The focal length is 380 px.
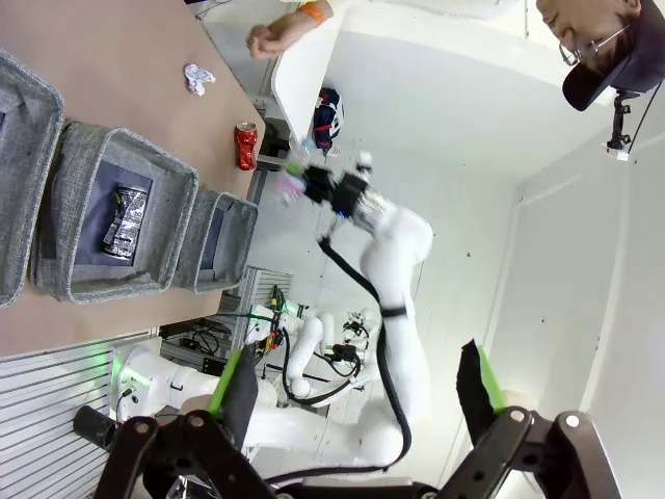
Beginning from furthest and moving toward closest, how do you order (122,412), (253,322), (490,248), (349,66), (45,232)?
(490,248) > (349,66) > (253,322) > (122,412) > (45,232)

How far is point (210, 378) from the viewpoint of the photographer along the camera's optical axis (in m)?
0.878

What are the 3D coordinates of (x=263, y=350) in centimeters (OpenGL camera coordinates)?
(-45.1, -60.0, -228.3)

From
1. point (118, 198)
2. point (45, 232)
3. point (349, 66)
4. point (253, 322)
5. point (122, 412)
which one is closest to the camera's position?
point (45, 232)

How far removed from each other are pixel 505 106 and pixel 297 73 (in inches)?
64.41

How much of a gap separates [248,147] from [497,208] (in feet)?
11.034

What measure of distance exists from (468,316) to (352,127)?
2.202m

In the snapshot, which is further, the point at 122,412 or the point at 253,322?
the point at 253,322

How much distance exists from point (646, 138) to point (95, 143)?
2.427 m

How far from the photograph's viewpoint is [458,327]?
3.677m

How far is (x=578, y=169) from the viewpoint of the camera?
2403 millimetres

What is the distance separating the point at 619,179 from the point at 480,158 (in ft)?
5.266

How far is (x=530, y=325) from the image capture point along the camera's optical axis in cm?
281.4

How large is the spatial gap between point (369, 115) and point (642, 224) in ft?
7.509

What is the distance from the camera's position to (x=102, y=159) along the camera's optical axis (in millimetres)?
461

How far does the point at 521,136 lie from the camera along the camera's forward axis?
2605 mm

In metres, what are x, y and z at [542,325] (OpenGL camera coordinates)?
(1.602, -0.550, -2.585)

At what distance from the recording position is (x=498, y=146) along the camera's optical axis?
114.69 inches

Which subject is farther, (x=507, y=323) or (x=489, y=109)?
(x=507, y=323)

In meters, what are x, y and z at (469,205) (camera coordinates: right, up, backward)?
(1.382, 0.511, -3.725)

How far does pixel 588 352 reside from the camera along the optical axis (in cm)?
187.0

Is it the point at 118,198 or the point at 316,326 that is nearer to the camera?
the point at 118,198

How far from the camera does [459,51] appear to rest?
70.60 inches
